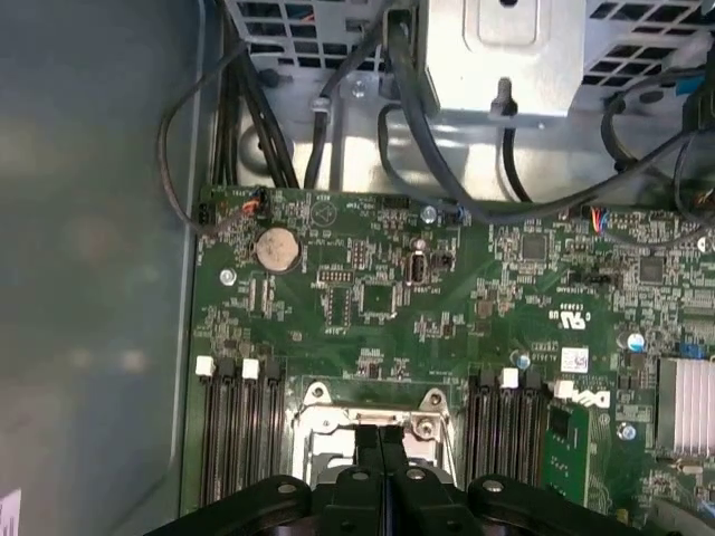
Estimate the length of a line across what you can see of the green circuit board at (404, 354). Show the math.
Actual size ≈ 22.4 cm
Edges: (190, 349), (657, 362)
Apparent size = √((657 − 190)² + (362 − 349)²) = 467 px
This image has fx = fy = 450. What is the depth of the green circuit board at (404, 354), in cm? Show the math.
Distance from the camera = focal length × actual size / apparent size = 450 × 22.4 / 467 = 21.6 cm
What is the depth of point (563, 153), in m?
0.228
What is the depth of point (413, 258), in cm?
20.2
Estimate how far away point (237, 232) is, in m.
0.213
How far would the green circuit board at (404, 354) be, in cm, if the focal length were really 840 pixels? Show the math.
Distance from the camera = focal length × actual size / apparent size = 840 × 22.4 / 467 = 40.3 cm
